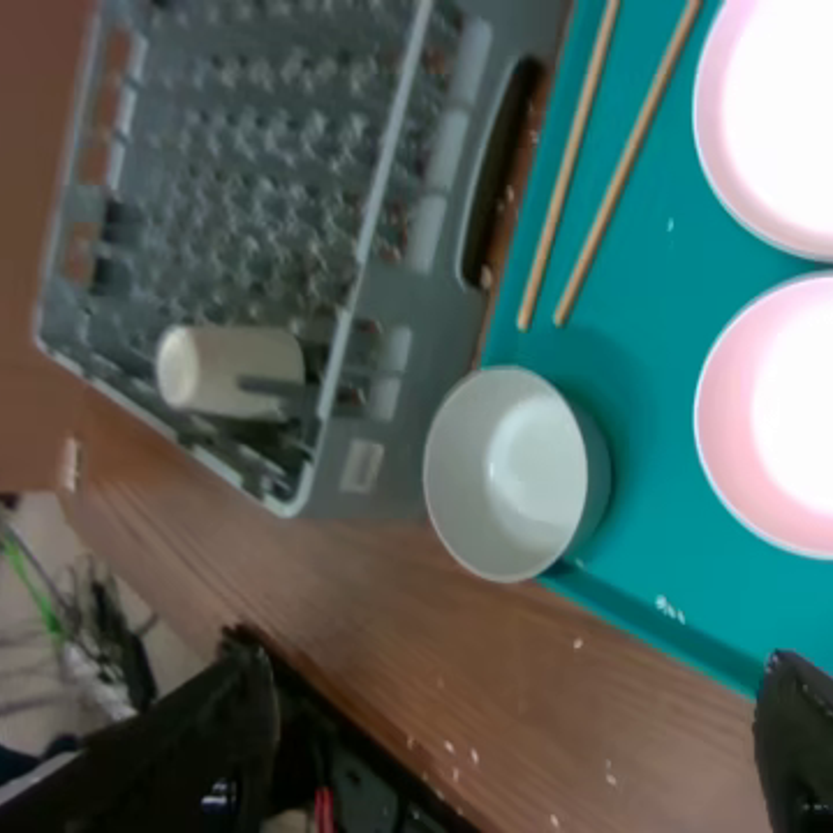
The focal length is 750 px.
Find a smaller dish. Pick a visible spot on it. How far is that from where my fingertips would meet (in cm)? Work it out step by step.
Where the fingertips would meet: pixel (509, 688), depth ≈ 9.5 cm
Smaller dish: pixel (514, 447), depth ≈ 47.7 cm
Forward = object depth - fingertip depth = 47.7 - 9.5 = 38.2 cm
Right of the fingertips ≈ 0.2 cm
Down from the fingertips ≈ -1.3 cm
Distance = sqrt(forward^2 + right^2 + down^2) = sqrt(38.2^2 + 0.2^2 + (-1.3)^2) = 38.2 cm
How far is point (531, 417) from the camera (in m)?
0.47
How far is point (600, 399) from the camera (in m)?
0.44
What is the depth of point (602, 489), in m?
0.41
